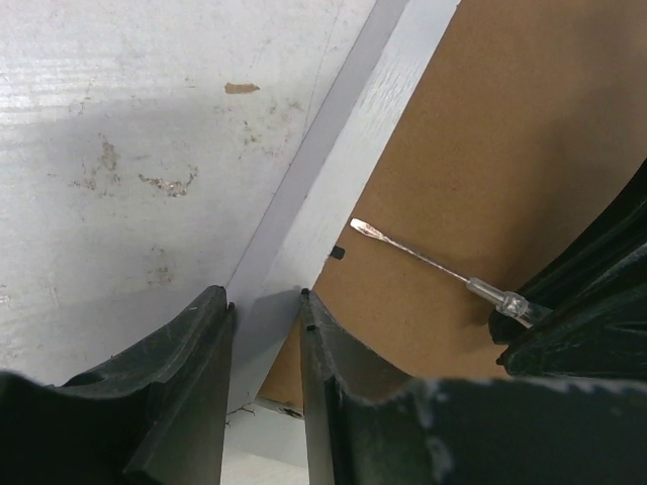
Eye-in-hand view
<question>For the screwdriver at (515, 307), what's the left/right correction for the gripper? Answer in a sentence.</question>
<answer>That's 0.098 m right.</answer>
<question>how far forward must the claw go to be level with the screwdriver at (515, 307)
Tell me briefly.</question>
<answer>Close to 0.009 m.</answer>
